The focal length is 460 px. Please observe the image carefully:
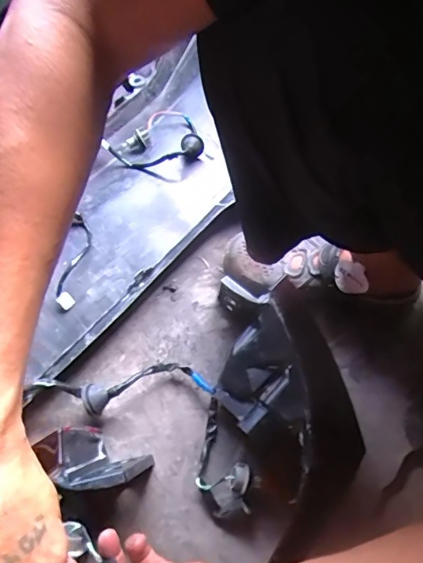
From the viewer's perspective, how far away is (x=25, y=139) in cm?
24.2

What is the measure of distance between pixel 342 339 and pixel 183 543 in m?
0.311

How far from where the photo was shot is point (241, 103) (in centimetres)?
29.4

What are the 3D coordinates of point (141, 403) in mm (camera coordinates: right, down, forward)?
(-87, 153, 579)

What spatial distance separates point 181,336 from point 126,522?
224mm

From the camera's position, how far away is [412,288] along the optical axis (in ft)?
2.035

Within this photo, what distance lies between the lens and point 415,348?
636mm

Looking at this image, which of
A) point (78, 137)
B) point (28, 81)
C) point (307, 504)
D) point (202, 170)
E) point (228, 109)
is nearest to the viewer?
point (28, 81)

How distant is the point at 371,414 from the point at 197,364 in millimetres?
233

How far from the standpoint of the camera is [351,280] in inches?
22.72

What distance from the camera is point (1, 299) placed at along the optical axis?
0.246 meters

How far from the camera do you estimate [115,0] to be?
250 mm

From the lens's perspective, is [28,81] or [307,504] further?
[307,504]

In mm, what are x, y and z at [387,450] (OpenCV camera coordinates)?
(218, 209, 571)

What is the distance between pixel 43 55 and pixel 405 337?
572 millimetres

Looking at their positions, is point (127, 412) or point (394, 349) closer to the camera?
point (127, 412)

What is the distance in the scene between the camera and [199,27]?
26.0 centimetres

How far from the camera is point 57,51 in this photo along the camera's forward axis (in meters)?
0.240

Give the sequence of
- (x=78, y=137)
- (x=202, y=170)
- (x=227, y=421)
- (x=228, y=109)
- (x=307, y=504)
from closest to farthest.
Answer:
(x=78, y=137) < (x=228, y=109) < (x=307, y=504) < (x=227, y=421) < (x=202, y=170)

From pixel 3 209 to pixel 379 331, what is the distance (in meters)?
0.532

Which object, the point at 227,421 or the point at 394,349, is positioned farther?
the point at 394,349

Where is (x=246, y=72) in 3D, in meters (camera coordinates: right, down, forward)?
(0.021, -0.124, 0.268)

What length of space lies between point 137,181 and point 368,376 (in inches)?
17.82
